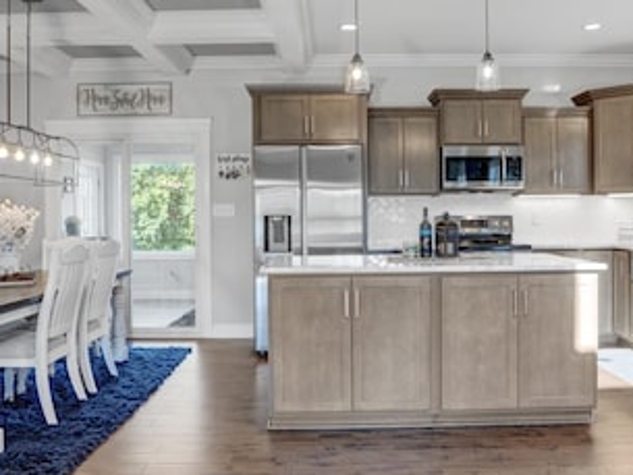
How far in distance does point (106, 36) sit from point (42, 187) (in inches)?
79.8

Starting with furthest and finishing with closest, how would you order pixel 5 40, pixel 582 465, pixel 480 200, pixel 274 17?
pixel 480 200, pixel 5 40, pixel 274 17, pixel 582 465

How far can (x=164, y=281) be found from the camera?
7.96m

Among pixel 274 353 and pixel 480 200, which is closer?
pixel 274 353

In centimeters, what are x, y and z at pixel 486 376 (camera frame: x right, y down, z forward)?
(94, 76, 349)

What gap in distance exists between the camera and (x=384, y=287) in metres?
3.47

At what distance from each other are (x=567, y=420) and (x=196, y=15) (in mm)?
3827

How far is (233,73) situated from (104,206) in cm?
231

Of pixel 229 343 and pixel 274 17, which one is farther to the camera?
pixel 229 343

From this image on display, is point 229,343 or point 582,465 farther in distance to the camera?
point 229,343

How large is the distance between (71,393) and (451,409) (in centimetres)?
251

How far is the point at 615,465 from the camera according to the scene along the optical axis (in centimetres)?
298

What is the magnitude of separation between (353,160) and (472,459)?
311 cm

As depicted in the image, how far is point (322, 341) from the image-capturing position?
138 inches

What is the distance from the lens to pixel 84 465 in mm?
3167

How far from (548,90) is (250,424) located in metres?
4.43

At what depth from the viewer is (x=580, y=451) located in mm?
3166

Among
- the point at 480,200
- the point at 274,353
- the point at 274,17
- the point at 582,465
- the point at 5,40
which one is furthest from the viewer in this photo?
the point at 480,200

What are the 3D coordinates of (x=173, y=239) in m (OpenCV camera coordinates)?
(-1.73, 0.01, 7.88)

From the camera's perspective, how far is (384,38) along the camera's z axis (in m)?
5.53

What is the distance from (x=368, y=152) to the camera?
597cm

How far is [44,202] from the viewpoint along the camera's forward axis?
6333 mm

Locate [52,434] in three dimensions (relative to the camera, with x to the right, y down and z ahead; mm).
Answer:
(-1412, 1058, 3568)
